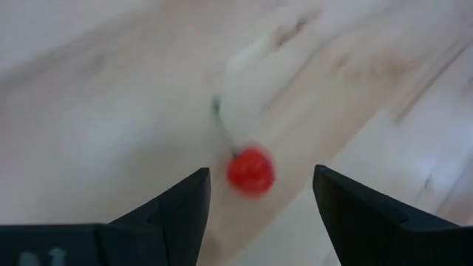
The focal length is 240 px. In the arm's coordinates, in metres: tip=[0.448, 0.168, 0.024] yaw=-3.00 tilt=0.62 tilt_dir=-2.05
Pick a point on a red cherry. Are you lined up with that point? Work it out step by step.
Red cherry: pixel (250, 174)
Spot straight below the gripper: (257, 177)
Gap right in the picture ~ -0.004 m
Gap up in the picture ~ 0.002 m
Picture right, in the arm's axes = (cos(yaw), sin(yaw)) = (cos(-3.00), sin(-3.00)) = (-0.990, -0.141)
Picture up, in the arm's axes = (-sin(yaw), cos(yaw)) = (0.141, -0.990)
Move = gap right * picture right + gap up * picture up = -0.004 * (-0.990, -0.141) + 0.002 * (0.141, -0.990) = (0.004, -0.001) m
New position = tip + move = (0.448, 0.168) + (0.004, -0.001) = (0.452, 0.167) m
Distance to move = sqrt(0.004**2 + (-0.001)**2) = 0.004 m
Lined up (within 0.02 m)? 0.004 < 0.02, so yes
